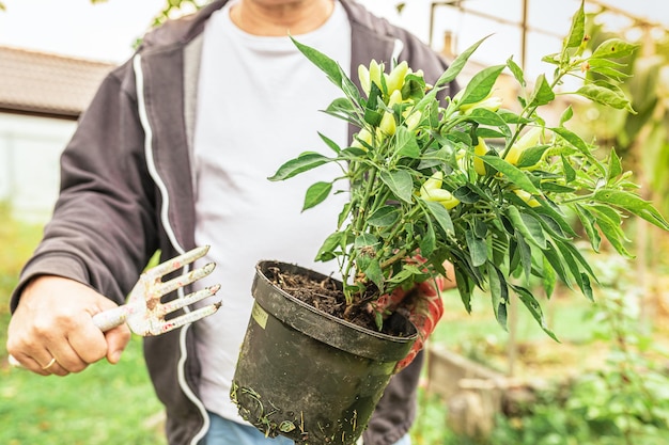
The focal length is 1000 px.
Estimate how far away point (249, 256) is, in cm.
127.6
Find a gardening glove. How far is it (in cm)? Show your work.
Location: (417, 310)
Edge pixels: (394, 370), (451, 269)
Apparent size = √((451 - 394)² + (370 - 269)²) = 116 px
True size ≈ 12.6 cm
Depth = focal length × true size / apparent size = 1000 × 12.6 / 116 = 108.6 cm
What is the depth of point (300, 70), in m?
1.333
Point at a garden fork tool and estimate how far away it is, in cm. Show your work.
Location: (151, 303)
Edge pixels: (14, 365), (215, 265)
Apparent size = √((215 - 14)² + (365 - 265)²) = 225 px
True size ≈ 24.4 cm
Depth = focal length × true size / apparent size = 1000 × 24.4 / 225 = 108.4 cm
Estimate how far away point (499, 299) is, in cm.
92.8
